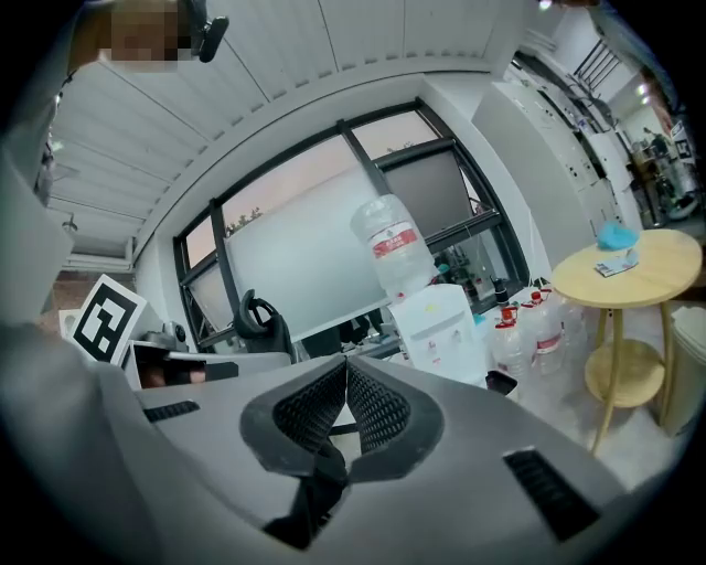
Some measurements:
Compute the depth of pixel column 322, row 234 in camera coordinates. (Unit: feet) Tell me briefly.
=> 4.6 feet, roughly.
depth of the dispenser at column 441, row 328
(Unit: feet) Tell me briefly.
=> Approximately 2.0 feet.
Which is closest to the camera between pixel column 253, row 277 and pixel column 412, row 149? Tell me briefly.
=> That's pixel column 412, row 149.
farther from camera: pixel column 389, row 294 than pixel column 382, row 170? Answer yes or no.
=> No
How far does the camera sit from pixel column 481, row 312? (Unit: feet) Tell me briefly.
=> That's 3.8 feet.
Give me the range from the camera to pixel column 299, row 230. (Unit: feet) Tell me briefly.
=> 4.7 feet or so.
